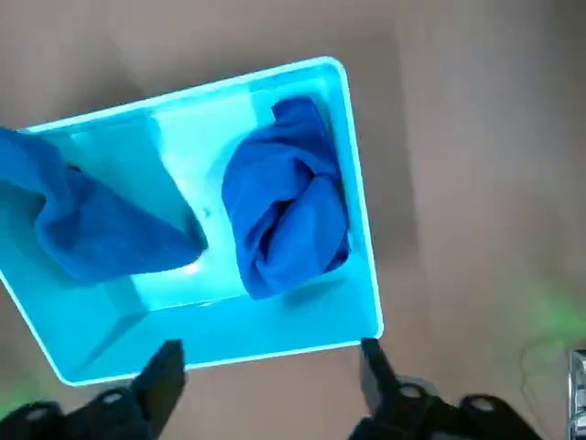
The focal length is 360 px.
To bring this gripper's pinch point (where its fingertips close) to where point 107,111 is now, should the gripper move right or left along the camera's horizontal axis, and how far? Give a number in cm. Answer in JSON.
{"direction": "left", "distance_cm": 12.6}

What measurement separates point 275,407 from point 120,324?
0.766 feet

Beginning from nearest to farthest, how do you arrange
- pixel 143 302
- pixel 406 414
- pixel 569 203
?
pixel 406 414 < pixel 569 203 < pixel 143 302

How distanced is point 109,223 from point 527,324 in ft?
1.590

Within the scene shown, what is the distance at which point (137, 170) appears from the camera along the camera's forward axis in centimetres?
37.0

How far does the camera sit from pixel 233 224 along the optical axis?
324 mm

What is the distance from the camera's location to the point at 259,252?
336 mm

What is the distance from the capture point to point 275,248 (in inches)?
13.38

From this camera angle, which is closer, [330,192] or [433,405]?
[433,405]

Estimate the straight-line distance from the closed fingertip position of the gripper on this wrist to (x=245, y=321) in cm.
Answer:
23.5

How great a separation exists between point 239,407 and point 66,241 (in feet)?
1.056

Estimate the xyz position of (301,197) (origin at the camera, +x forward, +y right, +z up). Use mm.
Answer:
(325, 7, 22)

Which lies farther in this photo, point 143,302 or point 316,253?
point 143,302

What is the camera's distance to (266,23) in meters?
0.319

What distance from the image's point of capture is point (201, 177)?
0.372 m

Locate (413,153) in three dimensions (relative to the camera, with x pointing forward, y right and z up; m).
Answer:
(0.359, 0.121, 0.069)

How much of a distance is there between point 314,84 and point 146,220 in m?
0.211

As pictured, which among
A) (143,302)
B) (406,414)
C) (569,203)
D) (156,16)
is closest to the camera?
(406,414)

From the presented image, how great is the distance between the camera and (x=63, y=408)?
49.1 centimetres

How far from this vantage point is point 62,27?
0.323 m

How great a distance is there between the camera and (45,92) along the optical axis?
34.4 centimetres

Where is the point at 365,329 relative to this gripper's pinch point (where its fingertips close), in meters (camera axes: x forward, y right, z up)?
(0.169, 0.074, -0.044)

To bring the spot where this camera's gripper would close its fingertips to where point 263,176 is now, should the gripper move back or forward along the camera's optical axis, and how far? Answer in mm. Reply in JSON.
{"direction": "forward", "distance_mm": 159}

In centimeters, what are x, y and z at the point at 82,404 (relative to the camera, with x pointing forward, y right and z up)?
(48.8, -29.3, -25.4)

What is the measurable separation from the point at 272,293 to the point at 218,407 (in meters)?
0.238

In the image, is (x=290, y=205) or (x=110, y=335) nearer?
(x=290, y=205)

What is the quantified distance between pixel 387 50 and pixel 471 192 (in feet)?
0.553
